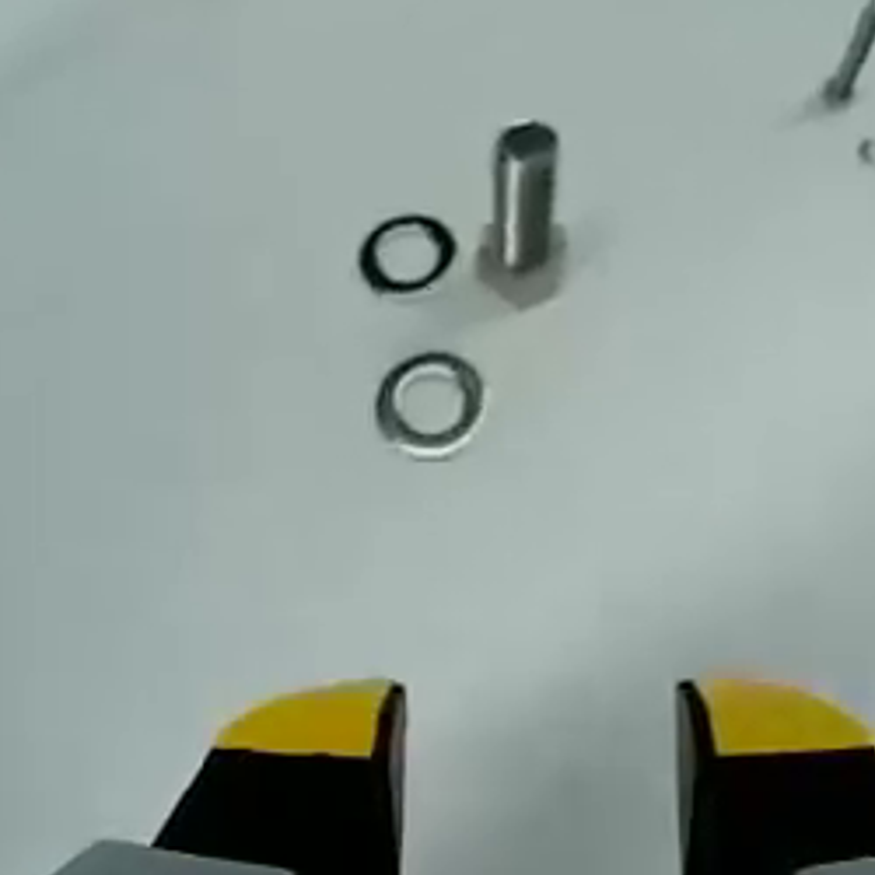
> Moving leftward in the image from the shiny steel washer located at (x=432, y=404), is the gripper heading away from or toward the slim tilted bolt located at (x=859, y=47)?
Options: toward | away from
away from
> After rotating the frame by 180°, which direction from the upright threaded steel stud, left or right, would you look to find the slim tilted bolt located at (x=859, y=47)?
Options: right | left
left
